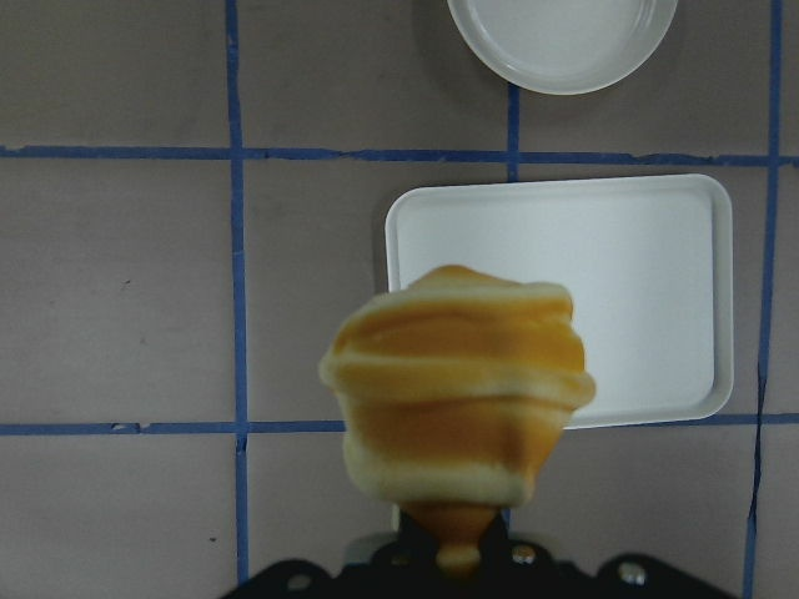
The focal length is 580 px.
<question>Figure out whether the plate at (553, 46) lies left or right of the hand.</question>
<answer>The answer is right.</answer>
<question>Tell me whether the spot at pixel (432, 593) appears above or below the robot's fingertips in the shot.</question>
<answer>In the shot, the spot at pixel (432, 593) is below the robot's fingertips.</answer>
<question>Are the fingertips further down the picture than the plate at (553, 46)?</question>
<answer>Yes.</answer>
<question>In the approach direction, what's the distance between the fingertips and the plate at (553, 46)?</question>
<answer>Approx. 35.0 centimeters.</answer>
